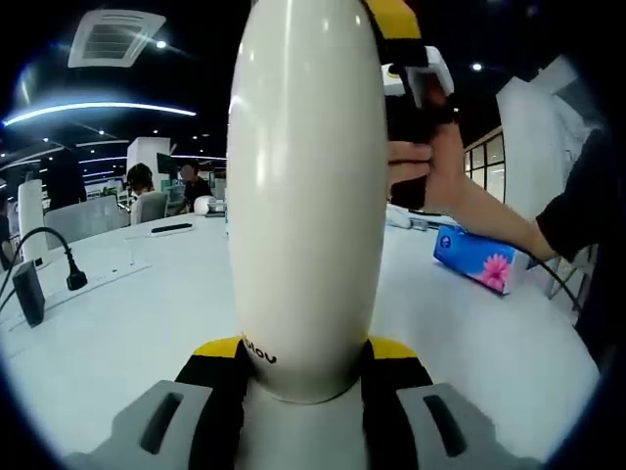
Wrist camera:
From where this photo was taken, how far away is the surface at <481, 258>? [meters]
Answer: 0.197
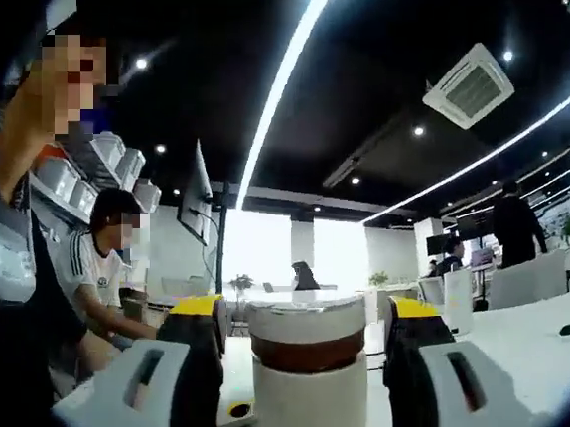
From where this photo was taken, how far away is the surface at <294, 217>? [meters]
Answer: 5.072
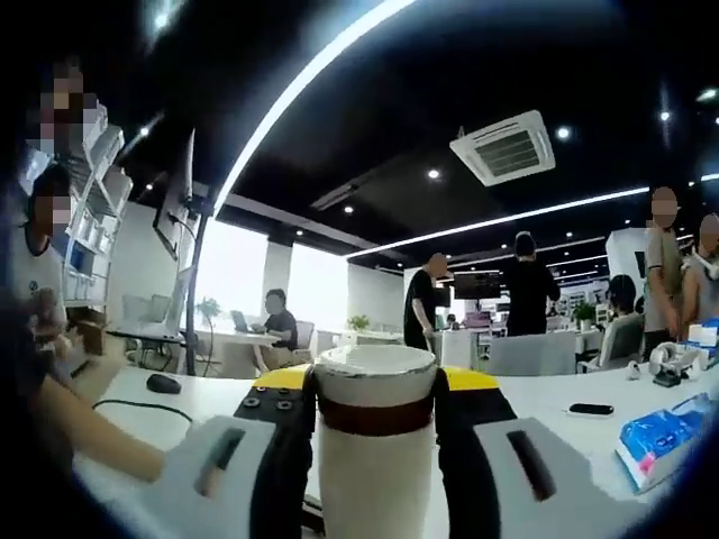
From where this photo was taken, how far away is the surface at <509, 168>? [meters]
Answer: 2.226
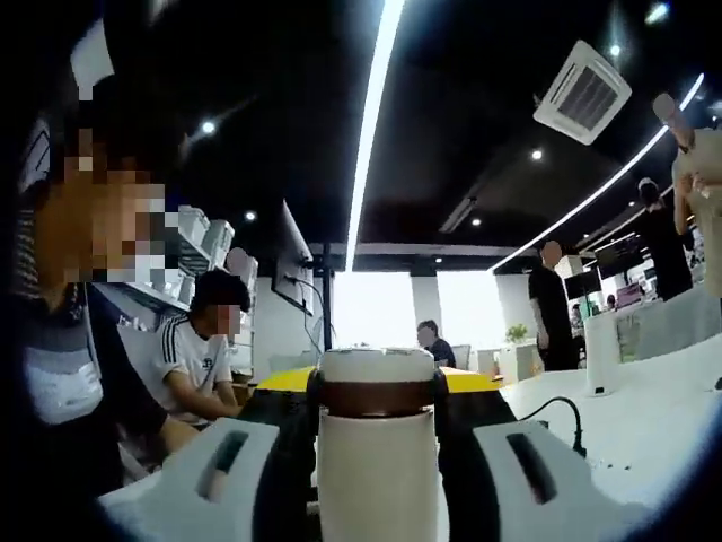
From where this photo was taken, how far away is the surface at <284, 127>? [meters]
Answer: 1.949
